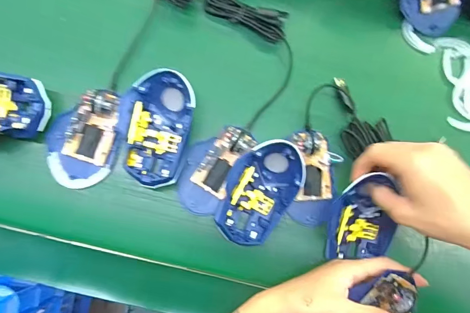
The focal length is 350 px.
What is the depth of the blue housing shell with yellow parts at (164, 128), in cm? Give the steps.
Edges: (160, 68), (160, 187)
Actual span ≈ 12.8 cm
Span in the image = 187 - 68 = 119 px
Depth = focal length · actual span / span in the image = 350 · 12.8 / 119 = 37.6 cm
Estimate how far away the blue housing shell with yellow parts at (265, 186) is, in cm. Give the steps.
Edges: (291, 143), (226, 238)
Actual span ≈ 12.6 cm
Span in the image = √((291 - 226)² + (238 - 143)²) = 115 px
Depth = focal length · actual span / span in the image = 350 · 12.6 / 115 = 38.3 cm
